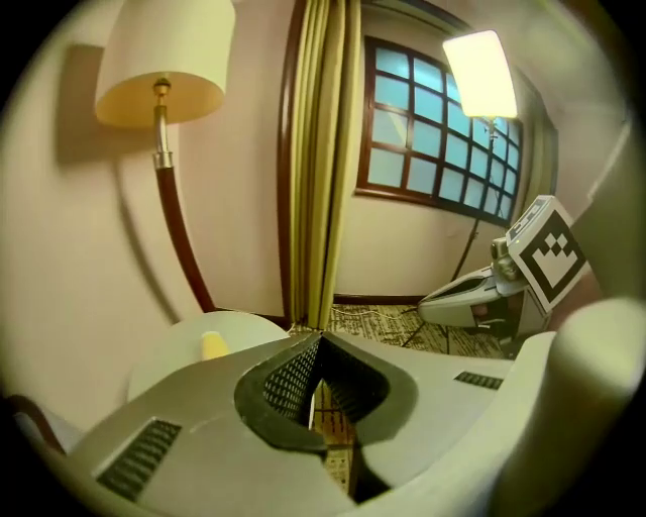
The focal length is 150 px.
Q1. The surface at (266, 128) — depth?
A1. 20.3 inches

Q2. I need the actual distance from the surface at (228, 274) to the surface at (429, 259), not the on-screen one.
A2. 59.2 inches

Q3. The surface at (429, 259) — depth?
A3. 43.6 inches

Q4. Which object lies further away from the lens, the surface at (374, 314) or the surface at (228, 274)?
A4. the surface at (374, 314)

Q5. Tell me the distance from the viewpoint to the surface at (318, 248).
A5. 30.8 inches

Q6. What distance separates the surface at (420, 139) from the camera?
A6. 29.5 inches

